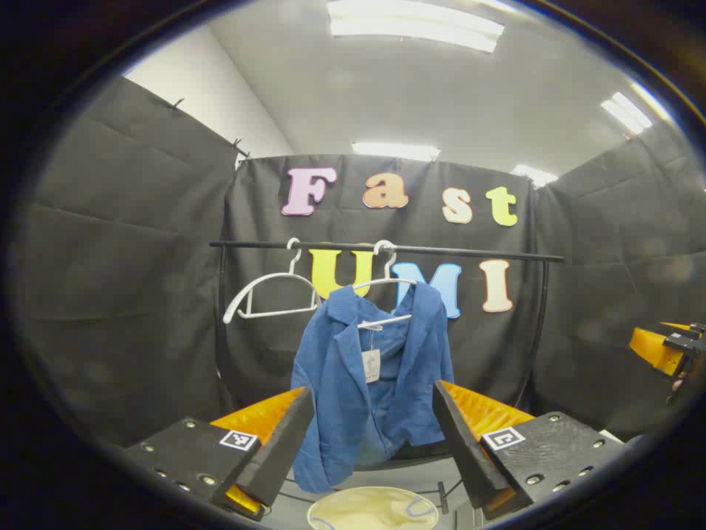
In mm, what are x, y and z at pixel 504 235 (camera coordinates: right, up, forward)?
(754, 170, 987)

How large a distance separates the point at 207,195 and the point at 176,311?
74.6cm

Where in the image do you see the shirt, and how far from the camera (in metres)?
(372, 375), 0.518 metres

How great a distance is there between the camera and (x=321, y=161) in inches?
50.70

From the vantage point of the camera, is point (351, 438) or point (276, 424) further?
point (351, 438)

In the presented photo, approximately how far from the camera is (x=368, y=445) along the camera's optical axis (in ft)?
1.56

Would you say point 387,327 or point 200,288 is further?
point 200,288

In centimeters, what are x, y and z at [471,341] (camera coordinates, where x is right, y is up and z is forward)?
(55.2, -40.7, 94.5)

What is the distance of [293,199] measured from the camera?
4.143 feet

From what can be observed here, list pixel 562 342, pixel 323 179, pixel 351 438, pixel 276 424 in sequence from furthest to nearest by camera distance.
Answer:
pixel 323 179
pixel 562 342
pixel 351 438
pixel 276 424

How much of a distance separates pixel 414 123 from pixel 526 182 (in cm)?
181.0

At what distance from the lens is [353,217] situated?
48.00 inches

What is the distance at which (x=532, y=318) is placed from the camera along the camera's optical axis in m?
0.85

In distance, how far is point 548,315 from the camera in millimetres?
808

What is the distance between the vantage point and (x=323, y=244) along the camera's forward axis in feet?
1.89

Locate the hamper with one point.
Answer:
(372, 509)

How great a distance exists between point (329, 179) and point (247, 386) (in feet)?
4.49

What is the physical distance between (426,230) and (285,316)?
820 mm

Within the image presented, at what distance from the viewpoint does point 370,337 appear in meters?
0.52
